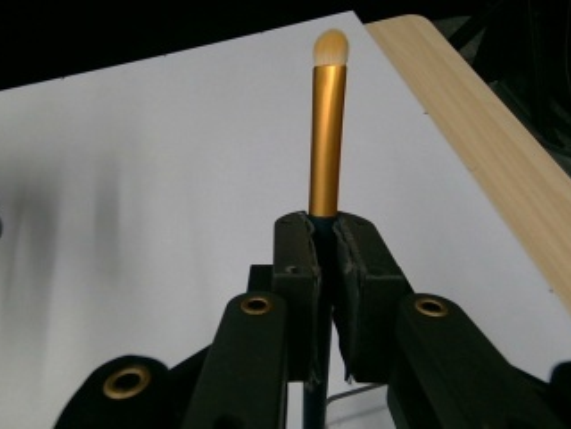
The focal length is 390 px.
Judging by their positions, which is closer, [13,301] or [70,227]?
[13,301]

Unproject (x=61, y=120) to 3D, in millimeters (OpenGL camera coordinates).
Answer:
(-246, 103, -422)

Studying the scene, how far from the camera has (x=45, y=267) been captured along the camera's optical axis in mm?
327

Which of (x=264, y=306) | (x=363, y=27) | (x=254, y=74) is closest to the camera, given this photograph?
(x=264, y=306)

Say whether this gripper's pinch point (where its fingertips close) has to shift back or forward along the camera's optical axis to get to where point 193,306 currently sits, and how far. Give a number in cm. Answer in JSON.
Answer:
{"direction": "forward", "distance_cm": 18.7}

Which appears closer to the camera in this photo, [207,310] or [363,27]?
[207,310]

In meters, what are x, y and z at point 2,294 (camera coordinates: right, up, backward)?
(-0.233, -0.066, -0.315)

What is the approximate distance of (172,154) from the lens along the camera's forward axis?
388 millimetres

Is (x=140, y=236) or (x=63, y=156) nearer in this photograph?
(x=140, y=236)

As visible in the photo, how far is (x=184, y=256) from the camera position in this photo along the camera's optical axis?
0.324 metres

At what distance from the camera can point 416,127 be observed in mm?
387

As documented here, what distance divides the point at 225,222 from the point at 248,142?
0.315ft

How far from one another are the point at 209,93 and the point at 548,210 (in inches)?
14.16

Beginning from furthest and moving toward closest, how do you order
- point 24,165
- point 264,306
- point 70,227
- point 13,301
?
point 24,165 → point 70,227 → point 13,301 → point 264,306

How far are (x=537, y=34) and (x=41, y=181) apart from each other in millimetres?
1393

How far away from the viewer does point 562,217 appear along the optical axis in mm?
350

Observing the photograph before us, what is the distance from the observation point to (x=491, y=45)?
1.343 m

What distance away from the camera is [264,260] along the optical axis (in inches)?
12.47

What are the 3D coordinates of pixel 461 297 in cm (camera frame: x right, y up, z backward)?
(13.1, -6.2, -29.0)

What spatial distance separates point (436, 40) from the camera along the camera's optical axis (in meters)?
0.498

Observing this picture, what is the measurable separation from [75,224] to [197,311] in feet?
0.486

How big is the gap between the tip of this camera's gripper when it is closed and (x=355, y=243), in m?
0.028

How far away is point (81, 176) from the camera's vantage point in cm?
37.9

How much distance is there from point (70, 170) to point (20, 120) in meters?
0.107

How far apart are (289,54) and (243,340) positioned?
45.4cm

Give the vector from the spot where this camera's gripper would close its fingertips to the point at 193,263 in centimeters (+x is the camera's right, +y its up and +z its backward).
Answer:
(-8.3, -3.4, -20.7)

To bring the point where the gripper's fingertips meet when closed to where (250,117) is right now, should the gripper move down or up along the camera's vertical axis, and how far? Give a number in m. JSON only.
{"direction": "up", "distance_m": 0.109}
